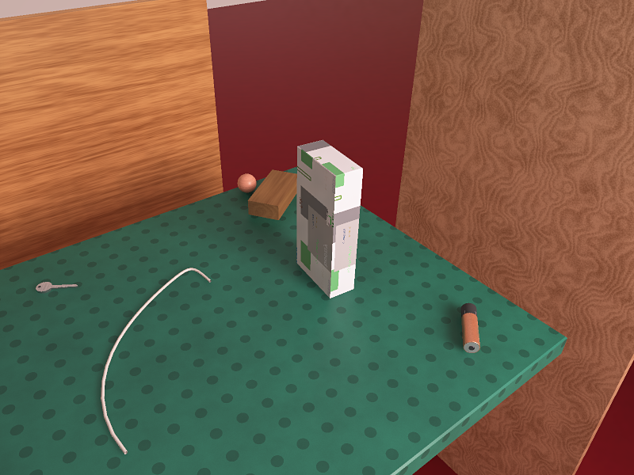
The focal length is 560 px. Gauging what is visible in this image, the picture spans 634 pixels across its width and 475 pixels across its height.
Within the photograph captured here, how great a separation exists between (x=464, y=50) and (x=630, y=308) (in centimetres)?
50.7

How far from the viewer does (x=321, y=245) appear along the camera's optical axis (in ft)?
2.200

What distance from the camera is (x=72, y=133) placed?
1014 mm

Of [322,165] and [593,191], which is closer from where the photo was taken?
[322,165]

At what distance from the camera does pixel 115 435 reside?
1.723ft

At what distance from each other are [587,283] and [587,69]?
349 mm

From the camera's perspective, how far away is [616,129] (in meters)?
0.804

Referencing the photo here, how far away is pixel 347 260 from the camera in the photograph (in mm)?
674

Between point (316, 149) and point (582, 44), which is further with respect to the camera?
point (582, 44)

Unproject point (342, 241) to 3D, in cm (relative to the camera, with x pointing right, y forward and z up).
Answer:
(3.0, 65.2, -0.5)

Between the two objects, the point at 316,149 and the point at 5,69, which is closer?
the point at 316,149

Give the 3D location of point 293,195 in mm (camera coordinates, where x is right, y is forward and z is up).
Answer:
(-37, 886, 68)

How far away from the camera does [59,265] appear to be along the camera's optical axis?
73.6 cm

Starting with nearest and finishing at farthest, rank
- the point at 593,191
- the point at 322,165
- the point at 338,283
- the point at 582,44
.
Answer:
the point at 322,165 < the point at 338,283 < the point at 582,44 < the point at 593,191

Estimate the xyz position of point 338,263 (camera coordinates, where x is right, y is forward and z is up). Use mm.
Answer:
(26, 668, -31)

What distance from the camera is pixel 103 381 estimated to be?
57.7 cm

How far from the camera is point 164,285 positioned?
0.703 m

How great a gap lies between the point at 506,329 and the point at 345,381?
8.28 inches

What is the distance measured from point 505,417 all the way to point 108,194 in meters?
0.961

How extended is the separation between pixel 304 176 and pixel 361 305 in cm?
17.3

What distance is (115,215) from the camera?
3.771ft

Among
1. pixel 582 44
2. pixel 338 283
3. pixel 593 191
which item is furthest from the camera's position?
pixel 593 191

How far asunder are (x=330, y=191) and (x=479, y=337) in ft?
0.799
